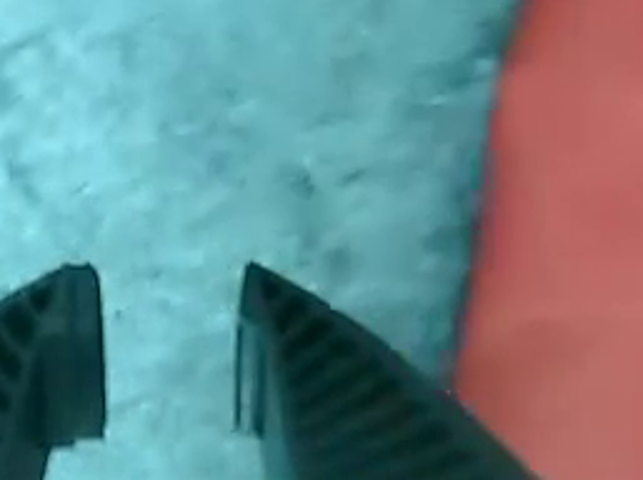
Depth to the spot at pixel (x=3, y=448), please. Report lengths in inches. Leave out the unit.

4.0

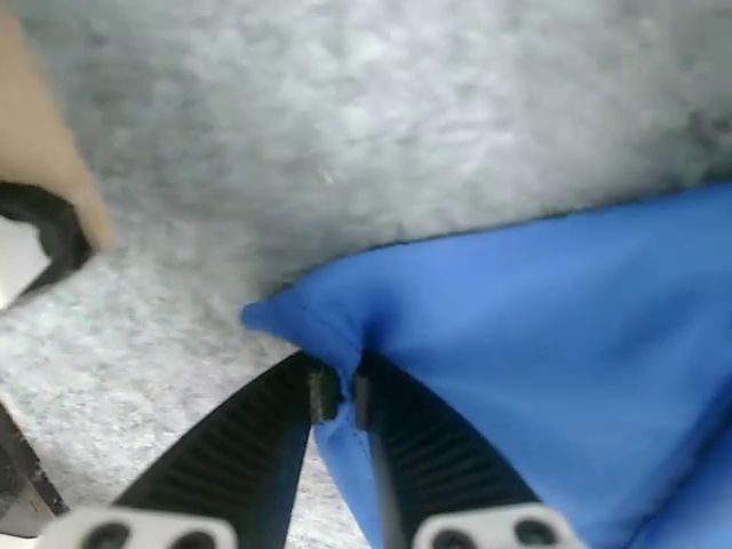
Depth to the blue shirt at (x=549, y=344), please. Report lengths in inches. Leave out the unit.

4.0

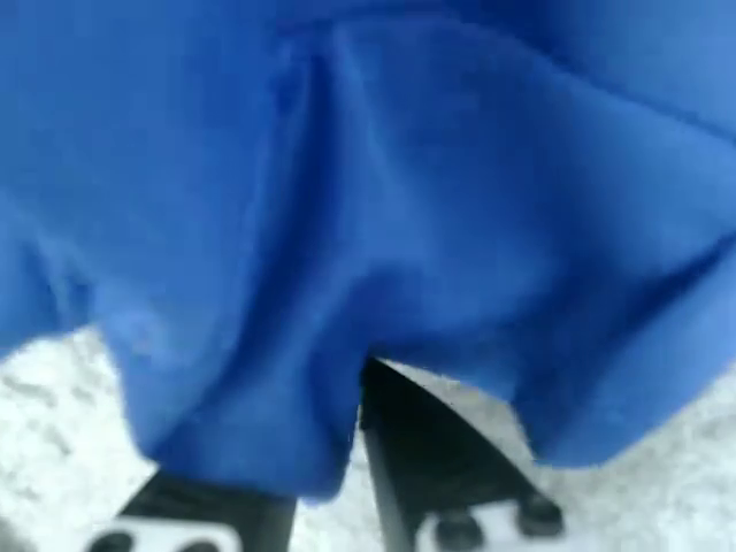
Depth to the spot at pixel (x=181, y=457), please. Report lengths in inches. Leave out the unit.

3.9

